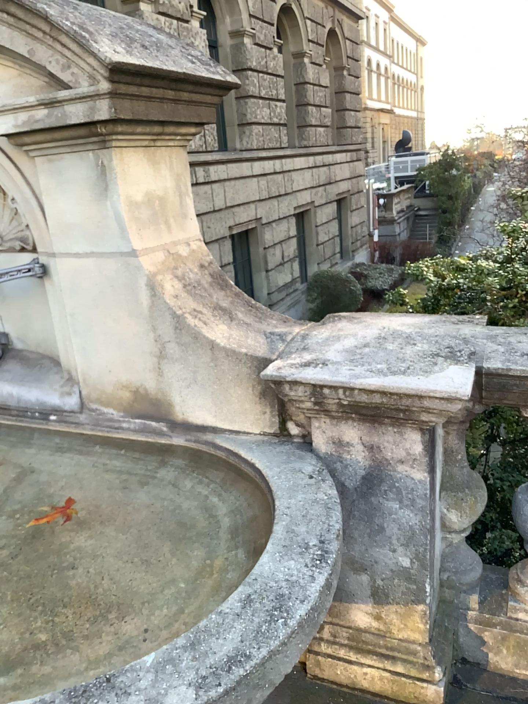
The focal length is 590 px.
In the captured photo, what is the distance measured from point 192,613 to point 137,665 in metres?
0.14

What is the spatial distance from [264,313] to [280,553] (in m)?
0.95

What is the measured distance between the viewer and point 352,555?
5.73ft

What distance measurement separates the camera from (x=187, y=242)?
1998mm

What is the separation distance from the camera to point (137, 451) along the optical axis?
6.76 feet

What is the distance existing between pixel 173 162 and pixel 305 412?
935 mm

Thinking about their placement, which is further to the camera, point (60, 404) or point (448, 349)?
point (60, 404)

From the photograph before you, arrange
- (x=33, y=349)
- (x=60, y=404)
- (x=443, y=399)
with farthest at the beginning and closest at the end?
(x=33, y=349), (x=60, y=404), (x=443, y=399)

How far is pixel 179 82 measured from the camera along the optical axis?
1704 mm

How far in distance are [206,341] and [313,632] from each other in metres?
0.84

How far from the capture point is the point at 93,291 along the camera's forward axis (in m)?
1.87

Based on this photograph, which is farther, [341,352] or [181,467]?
[181,467]

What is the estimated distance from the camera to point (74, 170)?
1738 millimetres

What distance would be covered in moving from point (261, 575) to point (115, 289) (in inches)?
39.8

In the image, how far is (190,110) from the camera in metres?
1.82

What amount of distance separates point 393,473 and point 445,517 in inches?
13.1

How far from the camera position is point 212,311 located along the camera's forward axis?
6.16ft

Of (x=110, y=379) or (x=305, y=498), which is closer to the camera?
(x=305, y=498)

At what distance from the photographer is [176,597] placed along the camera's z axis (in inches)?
47.3

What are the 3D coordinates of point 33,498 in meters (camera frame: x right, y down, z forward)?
(-0.90, 0.60, 2.30)

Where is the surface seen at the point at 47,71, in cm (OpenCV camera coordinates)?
(-63, -79, 171)

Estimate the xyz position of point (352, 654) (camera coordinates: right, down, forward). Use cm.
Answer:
(28, 96, 182)

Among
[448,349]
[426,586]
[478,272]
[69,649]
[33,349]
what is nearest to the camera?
[69,649]
